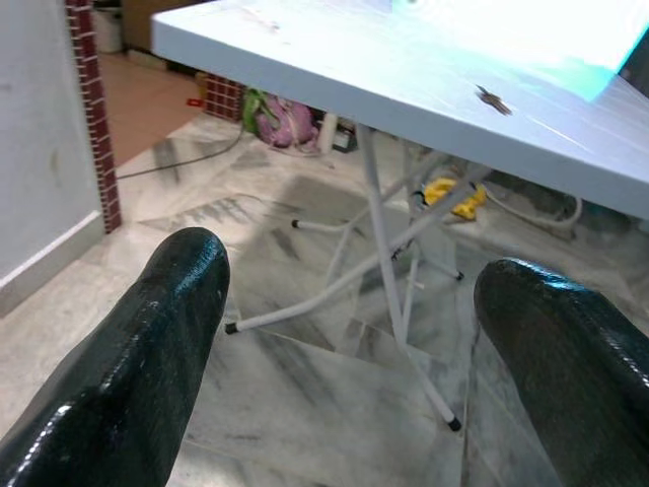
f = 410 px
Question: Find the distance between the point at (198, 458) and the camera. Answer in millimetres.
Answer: 791

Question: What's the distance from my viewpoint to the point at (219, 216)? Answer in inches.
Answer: 51.8

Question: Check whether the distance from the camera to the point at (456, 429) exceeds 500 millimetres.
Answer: Yes

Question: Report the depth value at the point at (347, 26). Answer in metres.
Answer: 0.618

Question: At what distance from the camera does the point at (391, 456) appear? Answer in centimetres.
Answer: 87.0

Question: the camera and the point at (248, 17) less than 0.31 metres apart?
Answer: No

